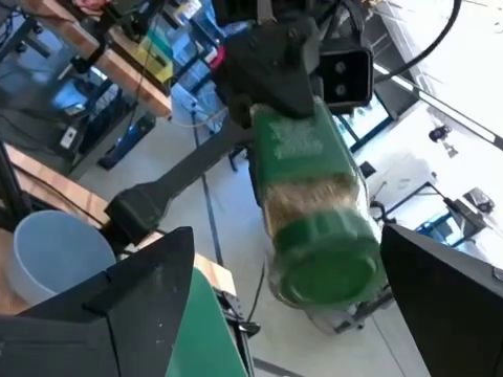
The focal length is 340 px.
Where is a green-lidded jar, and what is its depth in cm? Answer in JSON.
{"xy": [326, 270], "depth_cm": 12.1}
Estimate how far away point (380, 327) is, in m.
4.764
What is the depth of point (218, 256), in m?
2.835
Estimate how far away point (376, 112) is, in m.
4.947
